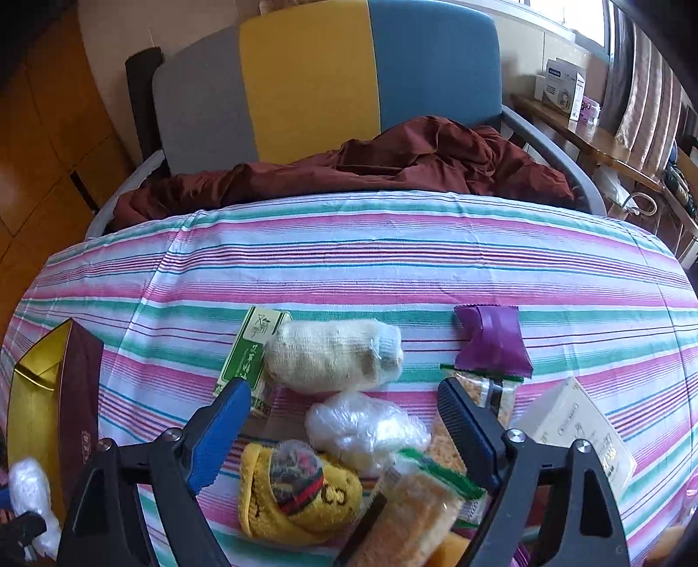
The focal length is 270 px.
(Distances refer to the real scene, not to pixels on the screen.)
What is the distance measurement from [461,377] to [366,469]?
81 millimetres

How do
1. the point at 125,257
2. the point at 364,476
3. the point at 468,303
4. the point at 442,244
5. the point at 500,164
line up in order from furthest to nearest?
the point at 500,164, the point at 125,257, the point at 442,244, the point at 468,303, the point at 364,476

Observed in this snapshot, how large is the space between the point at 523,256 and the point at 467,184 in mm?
230

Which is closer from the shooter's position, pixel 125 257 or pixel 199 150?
pixel 125 257

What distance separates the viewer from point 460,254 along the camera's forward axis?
23.2cm

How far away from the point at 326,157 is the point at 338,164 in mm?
30

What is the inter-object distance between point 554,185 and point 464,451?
0.507 meters

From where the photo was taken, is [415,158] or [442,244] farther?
[415,158]

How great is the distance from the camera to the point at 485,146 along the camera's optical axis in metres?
0.385

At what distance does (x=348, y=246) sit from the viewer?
249mm

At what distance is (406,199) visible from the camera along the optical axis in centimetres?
28.3

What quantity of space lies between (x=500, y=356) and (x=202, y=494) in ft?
0.744

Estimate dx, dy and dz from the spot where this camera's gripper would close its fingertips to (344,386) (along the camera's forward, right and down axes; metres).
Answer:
(0.017, 0.000, 0.010)

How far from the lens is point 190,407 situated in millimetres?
174

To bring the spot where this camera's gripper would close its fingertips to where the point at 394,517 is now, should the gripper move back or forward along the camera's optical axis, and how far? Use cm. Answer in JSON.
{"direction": "back", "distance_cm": 3.9}

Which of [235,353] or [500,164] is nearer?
[235,353]

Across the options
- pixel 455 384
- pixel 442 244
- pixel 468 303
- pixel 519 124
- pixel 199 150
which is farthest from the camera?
pixel 199 150

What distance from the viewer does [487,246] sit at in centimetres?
23.5

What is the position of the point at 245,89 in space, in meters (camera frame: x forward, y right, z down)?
(0.558, -0.287, -0.631)

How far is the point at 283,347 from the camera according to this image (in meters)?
0.140

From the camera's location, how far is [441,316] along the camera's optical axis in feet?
0.655

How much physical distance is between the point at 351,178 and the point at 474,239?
16.8 cm

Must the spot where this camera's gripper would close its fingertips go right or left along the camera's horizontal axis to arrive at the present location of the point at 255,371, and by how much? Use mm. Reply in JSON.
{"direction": "left", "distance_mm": 56}

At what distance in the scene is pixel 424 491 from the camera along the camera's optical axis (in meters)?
0.088

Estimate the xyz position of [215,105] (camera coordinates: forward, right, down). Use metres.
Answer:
(0.588, -0.395, -0.618)

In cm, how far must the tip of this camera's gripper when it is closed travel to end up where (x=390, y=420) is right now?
3.5

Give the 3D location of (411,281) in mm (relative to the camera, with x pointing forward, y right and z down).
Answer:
(220, 57, -19)
